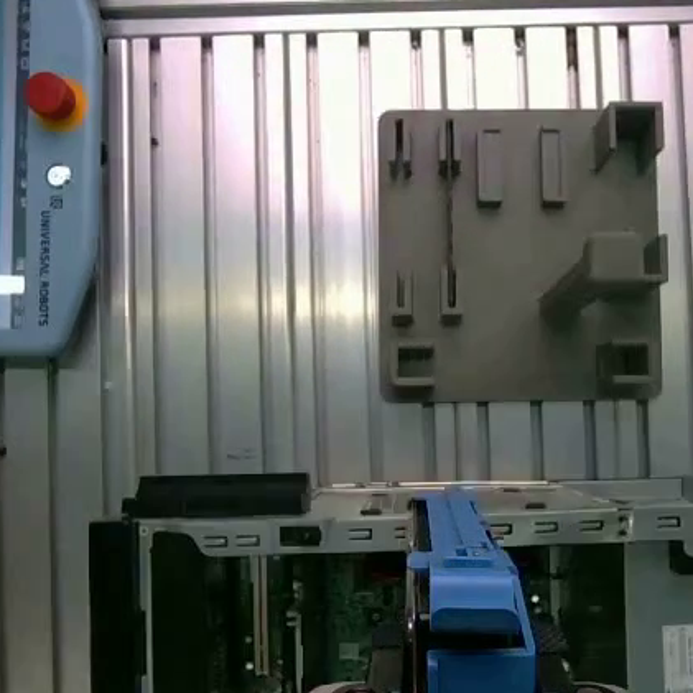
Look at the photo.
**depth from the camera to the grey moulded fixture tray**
Approximately 48.2cm.

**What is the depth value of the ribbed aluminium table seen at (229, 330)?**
Approximately 48.8cm.

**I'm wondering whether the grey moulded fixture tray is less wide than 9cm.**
Nope.

